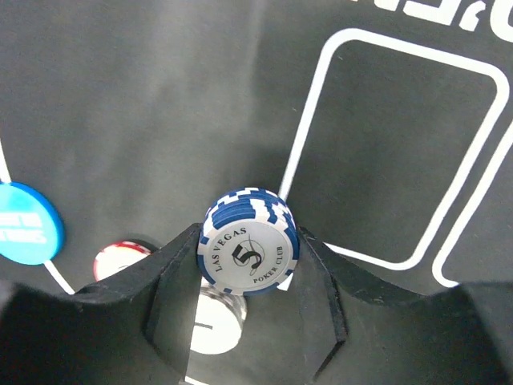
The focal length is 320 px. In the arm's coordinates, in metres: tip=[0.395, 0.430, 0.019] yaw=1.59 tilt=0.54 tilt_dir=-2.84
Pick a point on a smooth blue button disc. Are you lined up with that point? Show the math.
Smooth blue button disc: pixel (30, 224)
Going straight down, the gripper lands at: (248, 231)
Offset right in the image ≈ -0.122 m
Offset up in the image ≈ -0.008 m, after correcting for the viewing angle (in raw pixels, the point is above the landing spot)
Image right, in the arm's axes = (cos(yaw), sin(yaw)) = (cos(1.59), sin(1.59)) = (-0.019, 1.000)
Image up, in the arm's axes = (-sin(yaw), cos(yaw)) = (-1.000, -0.019)
Move = offset right · image right + offset up · image up = -0.122 · (-0.019, 1.000) + (-0.008) · (-1.000, -0.019) = (0.010, -0.122) m
New position = tip + move = (0.395, 0.430) + (0.010, -0.122) = (0.405, 0.308) m
Length of the move = √(0.010² + (-0.122)²) = 0.122 m
Lined up (within 0.02 m)? 0.122 ≥ 0.02, so no
